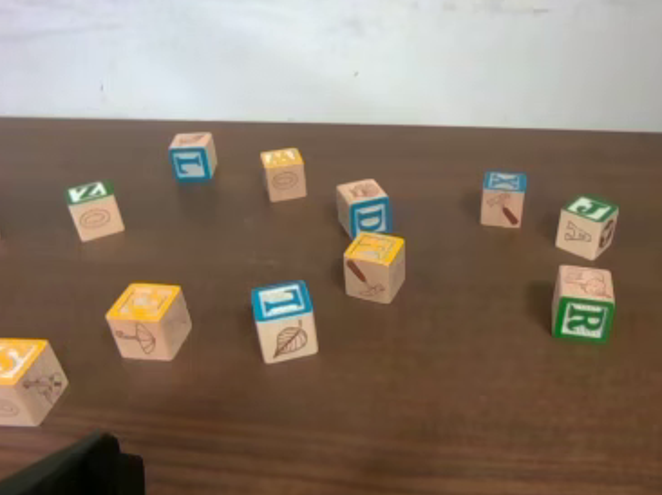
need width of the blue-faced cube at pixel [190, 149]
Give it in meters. 0.037 metres.
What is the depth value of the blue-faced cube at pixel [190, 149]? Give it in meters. 0.489 metres.
